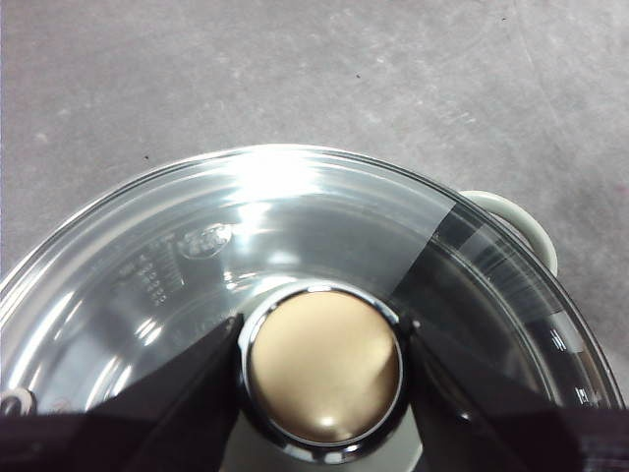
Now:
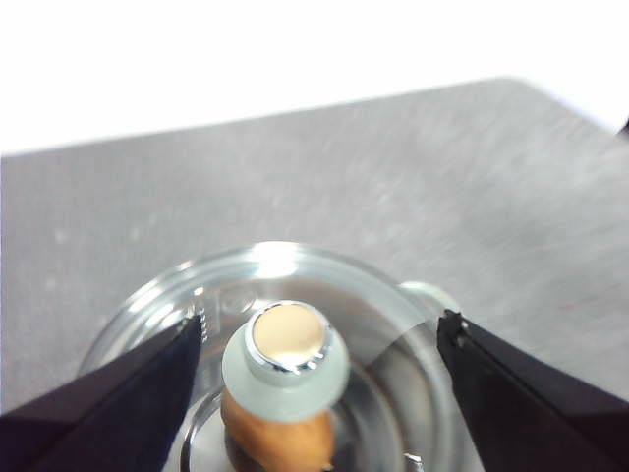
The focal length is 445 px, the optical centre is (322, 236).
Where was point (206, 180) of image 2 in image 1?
[133, 48]
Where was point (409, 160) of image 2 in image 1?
[408, 3]
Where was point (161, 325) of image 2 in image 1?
[77, 310]
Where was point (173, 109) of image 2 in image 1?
out of view
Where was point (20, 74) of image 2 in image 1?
out of view
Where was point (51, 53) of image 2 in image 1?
out of view
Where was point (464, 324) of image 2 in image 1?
on the gripper
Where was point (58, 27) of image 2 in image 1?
out of view
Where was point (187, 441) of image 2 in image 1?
hidden
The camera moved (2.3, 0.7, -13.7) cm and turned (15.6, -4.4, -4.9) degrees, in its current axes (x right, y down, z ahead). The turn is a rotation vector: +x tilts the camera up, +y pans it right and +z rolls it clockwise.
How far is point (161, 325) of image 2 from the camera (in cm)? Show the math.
In image 1: (77, 310)
Lens distortion: small
Without the rotation = (77, 310) rotated by (-15.6, 4.4, 4.9) degrees = (92, 416)
Parallax in y = 416 - 325 = 91 px
Pixels from centre = 416 - 236 = 180 px
Depth = (focal length × move down - pixels from centre × move ahead) / parallax = (445 × 0.7 - 180 × (-13.7)) / 91 = (311.5 - (-2466)) / 91 = 2777.5 / 91 = 30.5 cm
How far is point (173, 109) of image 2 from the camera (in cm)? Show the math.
In image 1: out of view, so can't triangulate
Estimated depth ≈ 68.2 cm
